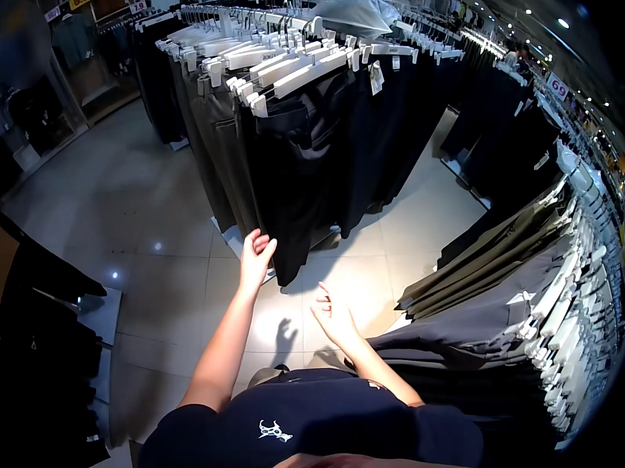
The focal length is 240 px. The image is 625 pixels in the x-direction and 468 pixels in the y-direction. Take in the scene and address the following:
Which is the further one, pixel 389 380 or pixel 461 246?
pixel 461 246

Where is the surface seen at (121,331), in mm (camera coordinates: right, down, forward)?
(-1150, 644, 1048)

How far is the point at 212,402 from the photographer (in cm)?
28.0

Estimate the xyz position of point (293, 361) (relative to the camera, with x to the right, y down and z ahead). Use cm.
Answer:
(-8.3, 72.4, 122.7)

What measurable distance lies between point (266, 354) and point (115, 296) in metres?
1.063

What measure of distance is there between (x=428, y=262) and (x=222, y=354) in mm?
1633

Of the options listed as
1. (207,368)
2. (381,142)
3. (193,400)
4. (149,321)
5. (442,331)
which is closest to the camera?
(193,400)

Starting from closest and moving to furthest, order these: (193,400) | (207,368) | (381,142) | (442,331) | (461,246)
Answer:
(193,400), (207,368), (442,331), (381,142), (461,246)

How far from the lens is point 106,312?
106.0cm

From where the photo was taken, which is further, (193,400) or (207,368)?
(207,368)

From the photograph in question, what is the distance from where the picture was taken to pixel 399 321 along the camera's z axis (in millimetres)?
1392

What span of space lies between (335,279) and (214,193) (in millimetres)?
870

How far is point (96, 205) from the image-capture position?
118.2 centimetres

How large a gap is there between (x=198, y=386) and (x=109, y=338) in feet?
4.056

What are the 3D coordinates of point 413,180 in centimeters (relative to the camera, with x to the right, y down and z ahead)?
(92.3, -45.7, 198.8)

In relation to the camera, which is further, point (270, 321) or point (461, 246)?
point (461, 246)

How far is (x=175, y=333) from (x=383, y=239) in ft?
4.987

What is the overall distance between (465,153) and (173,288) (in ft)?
9.072

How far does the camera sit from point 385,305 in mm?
1442

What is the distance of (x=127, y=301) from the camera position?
117.0 centimetres

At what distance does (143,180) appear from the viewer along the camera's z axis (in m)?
1.553

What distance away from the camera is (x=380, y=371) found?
0.383 meters

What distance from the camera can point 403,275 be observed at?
5.065 feet
